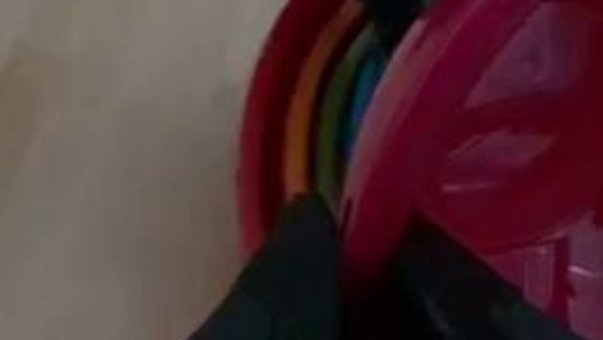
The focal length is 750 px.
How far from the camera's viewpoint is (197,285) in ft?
1.060

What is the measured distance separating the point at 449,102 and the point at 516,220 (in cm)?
6.0

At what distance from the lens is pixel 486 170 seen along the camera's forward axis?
13.8 centimetres

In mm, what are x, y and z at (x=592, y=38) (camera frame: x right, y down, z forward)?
(53, -24, 134)

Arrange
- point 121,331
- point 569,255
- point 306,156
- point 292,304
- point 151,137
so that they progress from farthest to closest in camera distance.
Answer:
point 151,137 → point 121,331 → point 306,156 → point 569,255 → point 292,304

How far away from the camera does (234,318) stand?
0.072 meters

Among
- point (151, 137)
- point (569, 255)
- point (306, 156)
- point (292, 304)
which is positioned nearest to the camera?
point (292, 304)

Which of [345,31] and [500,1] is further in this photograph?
[345,31]

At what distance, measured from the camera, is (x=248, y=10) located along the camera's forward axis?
14.97 inches

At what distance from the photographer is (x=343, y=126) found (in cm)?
26.3

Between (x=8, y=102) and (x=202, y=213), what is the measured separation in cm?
9.8

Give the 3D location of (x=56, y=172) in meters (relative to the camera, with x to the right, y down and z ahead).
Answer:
(-0.105, 0.001, 0.323)

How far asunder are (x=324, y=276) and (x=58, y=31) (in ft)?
0.980

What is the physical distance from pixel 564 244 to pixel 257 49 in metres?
0.249

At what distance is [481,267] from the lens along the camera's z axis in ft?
0.276

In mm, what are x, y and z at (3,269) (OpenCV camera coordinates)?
(-119, 39, 303)

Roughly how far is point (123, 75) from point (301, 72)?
0.123 meters

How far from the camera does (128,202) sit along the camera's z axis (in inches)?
12.87

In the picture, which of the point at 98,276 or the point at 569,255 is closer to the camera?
the point at 569,255

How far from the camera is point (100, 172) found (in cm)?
32.8

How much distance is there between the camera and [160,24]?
1.191 feet

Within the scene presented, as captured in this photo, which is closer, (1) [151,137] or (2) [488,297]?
(2) [488,297]

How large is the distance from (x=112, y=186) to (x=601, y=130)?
23.2 centimetres
